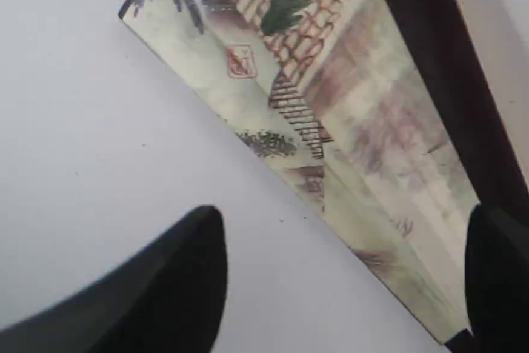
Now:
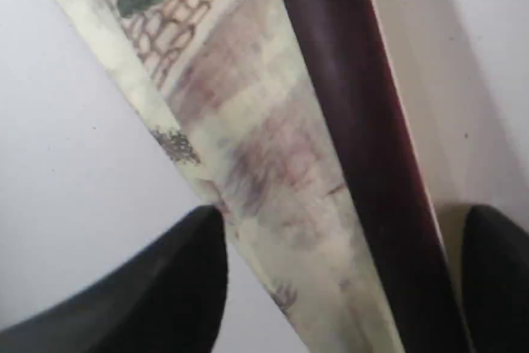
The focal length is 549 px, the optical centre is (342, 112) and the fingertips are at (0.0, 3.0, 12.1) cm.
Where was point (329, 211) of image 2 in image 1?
[429, 164]
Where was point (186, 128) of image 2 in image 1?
[318, 114]
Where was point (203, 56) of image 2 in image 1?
[331, 61]
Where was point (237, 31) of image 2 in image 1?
[353, 43]
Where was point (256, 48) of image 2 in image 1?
[367, 55]
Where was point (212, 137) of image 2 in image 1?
[340, 118]
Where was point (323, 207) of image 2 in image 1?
[425, 161]
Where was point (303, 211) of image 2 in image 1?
[411, 165]
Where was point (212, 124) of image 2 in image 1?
[339, 109]
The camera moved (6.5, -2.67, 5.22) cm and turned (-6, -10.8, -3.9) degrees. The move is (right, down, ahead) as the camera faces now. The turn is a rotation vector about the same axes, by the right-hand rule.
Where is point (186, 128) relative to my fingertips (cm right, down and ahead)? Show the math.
Match in image 1: (318, 114)
Lens distortion: small
Corrected for the turn = (318, 114) rotated by (6, 10.8, 3.9) degrees = (424, 58)
Shift in x = 424 − 186 = 238 px
Pixels from centre = 424 − 342 = 82 px
Depth = (focal length × move right − pixels from centre × move ahead) ÷ shift = (549 × 6.5 − 82 × 5.22) ÷ 238 = (3568.5 − 428.04) ÷ 238 = 3140.46 ÷ 238 = 13.2 cm
Right of the camera = (x − centre x) × depth ÷ focal length = (186 − 342) × 13.2 ÷ 549 = -3.8 cm
Down from the camera = (y − centre y) × depth ÷ focal length = (128 − 112) × 13.2 ÷ 549 = 0.4 cm
Offset = (right, down, depth) − fingertips = (-3.8, 0.4, 13.2) − (0.0, 3.0, 12.1) = (-3.8, -2.6, 1.1) cm
Would the fingertips close on that exact spot? no
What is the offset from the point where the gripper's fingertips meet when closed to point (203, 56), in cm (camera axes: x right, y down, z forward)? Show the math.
Match in image 1: (331, 61)
Lens distortion: small
Corrected for the turn = (331, 61) rotated by (6, 10.8, 3.9) degrees = (442, 4)
Shift in x = 442 − 203 = 239 px
Pixels from centre = 442 − 342 = 100 px
Depth = (focal length × move right − pixels from centre × move ahead) ÷ shift = (549 × 6.5 − 100 × 5.22) ÷ 239 = (3568.5 − 522) ÷ 239 = 3046.5 ÷ 239 = 12.7 cm
Right of the camera = (x − centre x) × depth ÷ focal length = (203 − 342) × 12.7 ÷ 549 = -3.2 cm
Down from the camera = (y − centre y) × depth ÷ focal length = (56 − 112) × 12.7 ÷ 549 = -1.3 cm
Offset = (right, down, depth) − fingertips = (-3.2, -1.3, 12.7) − (0.0, 3.0, 12.1) = (-3.2, -4.3, 0.6) cm
Would the fingertips close on that exact spot? no
